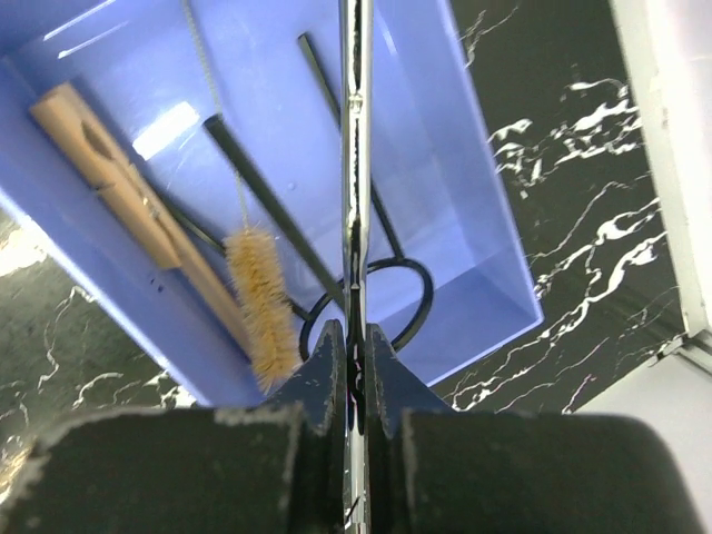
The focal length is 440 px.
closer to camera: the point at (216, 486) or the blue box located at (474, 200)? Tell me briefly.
The point at (216, 486), it seems.
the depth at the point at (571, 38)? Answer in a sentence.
It's roughly 10 in from the lens.
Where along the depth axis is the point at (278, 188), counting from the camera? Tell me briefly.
9 in.
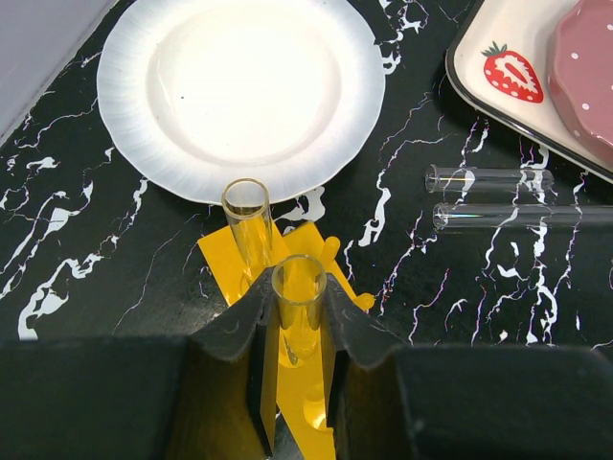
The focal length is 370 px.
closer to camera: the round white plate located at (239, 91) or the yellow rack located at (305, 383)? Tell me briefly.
The yellow rack, it seems.
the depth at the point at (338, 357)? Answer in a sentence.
It's roughly 3 in from the lens.
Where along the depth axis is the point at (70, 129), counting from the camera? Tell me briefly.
12 in.
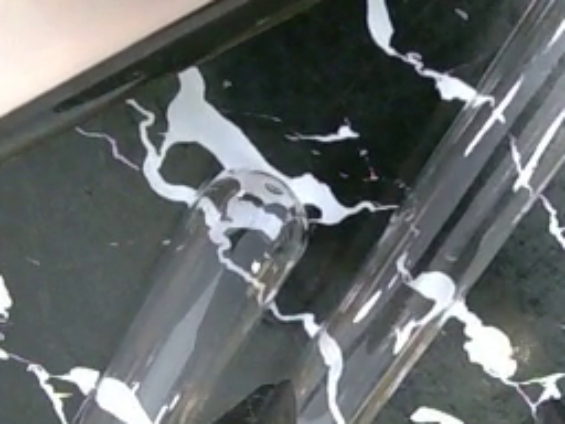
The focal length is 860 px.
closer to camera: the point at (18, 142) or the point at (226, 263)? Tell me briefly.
The point at (18, 142), it seems.
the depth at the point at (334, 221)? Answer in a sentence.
It's roughly 6 in from the lens.
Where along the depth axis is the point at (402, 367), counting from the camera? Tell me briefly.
7 in.
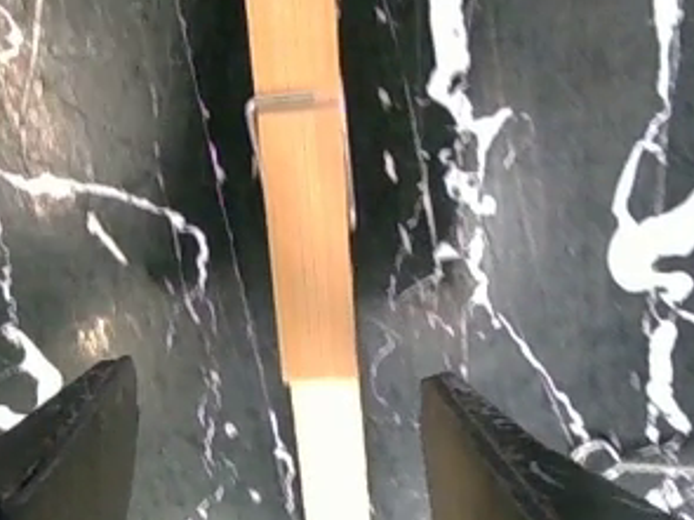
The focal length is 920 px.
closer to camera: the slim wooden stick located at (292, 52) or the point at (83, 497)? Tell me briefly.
The point at (83, 497), it seems.
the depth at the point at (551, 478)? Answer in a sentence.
It's roughly 4 in from the lens.
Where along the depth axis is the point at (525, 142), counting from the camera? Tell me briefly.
6 in.
